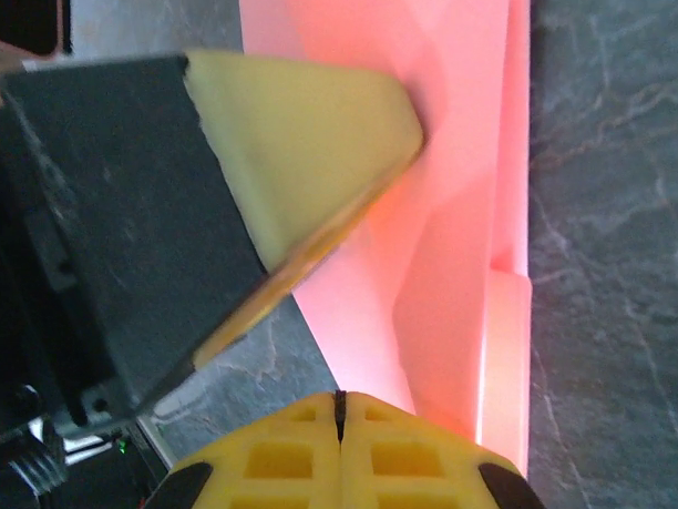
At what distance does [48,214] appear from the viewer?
3.03 inches

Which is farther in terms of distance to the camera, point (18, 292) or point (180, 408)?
point (180, 408)

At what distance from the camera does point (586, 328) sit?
0.069 metres

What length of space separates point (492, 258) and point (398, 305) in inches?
1.10

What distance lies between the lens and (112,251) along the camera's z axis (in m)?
0.069

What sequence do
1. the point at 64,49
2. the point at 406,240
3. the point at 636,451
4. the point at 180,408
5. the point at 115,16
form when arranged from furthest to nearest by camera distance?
the point at 180,408 > the point at 115,16 > the point at 64,49 > the point at 406,240 > the point at 636,451

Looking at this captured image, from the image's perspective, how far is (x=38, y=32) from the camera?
10.6 cm

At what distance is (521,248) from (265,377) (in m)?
0.120

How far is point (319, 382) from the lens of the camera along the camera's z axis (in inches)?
5.37

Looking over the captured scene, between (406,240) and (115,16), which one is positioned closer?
(406,240)

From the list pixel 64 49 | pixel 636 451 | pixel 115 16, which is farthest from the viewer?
pixel 115 16

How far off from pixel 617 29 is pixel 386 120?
0.036 meters

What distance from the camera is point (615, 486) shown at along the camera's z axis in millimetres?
70

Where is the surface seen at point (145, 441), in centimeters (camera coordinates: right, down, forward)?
(-17.0, 16.5, 38.0)

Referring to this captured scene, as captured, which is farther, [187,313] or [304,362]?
[304,362]

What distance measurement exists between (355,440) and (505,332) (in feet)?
0.110

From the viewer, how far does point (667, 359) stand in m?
0.061

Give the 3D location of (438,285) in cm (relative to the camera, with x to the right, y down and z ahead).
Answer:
(2.1, 0.6, 9.0)

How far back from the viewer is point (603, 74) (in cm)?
6.1

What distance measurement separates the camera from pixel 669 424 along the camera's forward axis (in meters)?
0.062

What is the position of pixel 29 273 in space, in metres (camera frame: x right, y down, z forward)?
(-0.059, 0.004, 0.082)

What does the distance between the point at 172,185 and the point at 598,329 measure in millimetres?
70

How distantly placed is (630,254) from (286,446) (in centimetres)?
6.1
